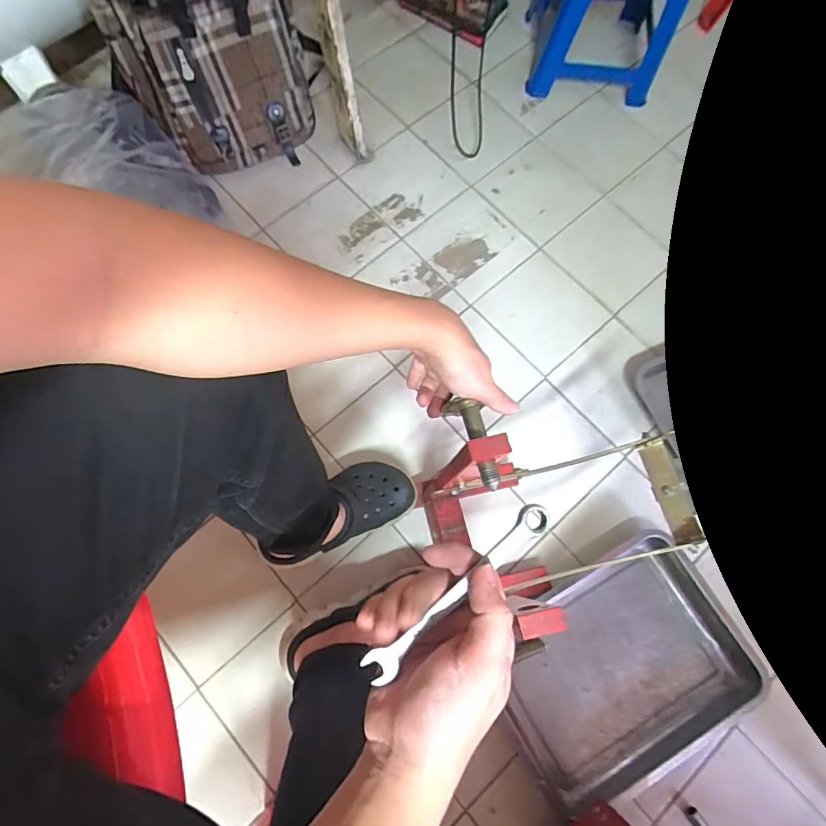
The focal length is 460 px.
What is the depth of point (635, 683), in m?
0.692
